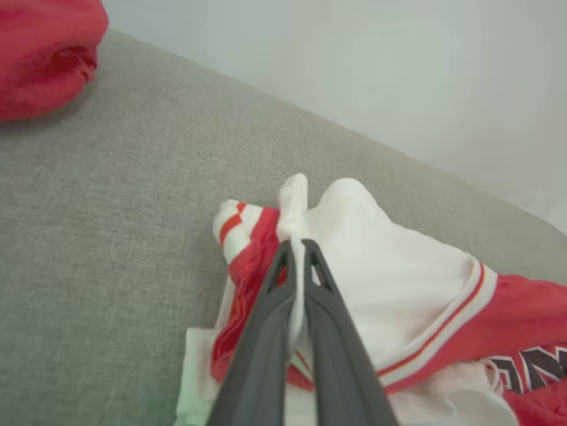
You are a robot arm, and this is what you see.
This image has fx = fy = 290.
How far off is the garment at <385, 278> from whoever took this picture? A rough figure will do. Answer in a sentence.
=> The scene depth at the garment at <385, 278> is 126 millimeters.
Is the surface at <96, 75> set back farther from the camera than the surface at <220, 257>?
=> yes
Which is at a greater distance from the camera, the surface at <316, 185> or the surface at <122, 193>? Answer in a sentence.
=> Given the surface at <316, 185> and the surface at <122, 193>, the farther one from the lens is the surface at <316, 185>.
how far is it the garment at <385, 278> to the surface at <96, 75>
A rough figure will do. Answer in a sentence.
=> A string stretched from the garment at <385, 278> to the surface at <96, 75> would measure 213 millimeters.
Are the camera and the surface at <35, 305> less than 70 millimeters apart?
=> no
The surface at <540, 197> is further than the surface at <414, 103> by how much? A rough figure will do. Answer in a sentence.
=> The distance from the camera to the surface at <540, 197> minus the distance to the surface at <414, 103> comes out to 271 millimeters.
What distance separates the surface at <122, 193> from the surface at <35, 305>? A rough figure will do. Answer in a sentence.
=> Measured point to point, the surface at <122, 193> and the surface at <35, 305> are 55 millimeters apart.
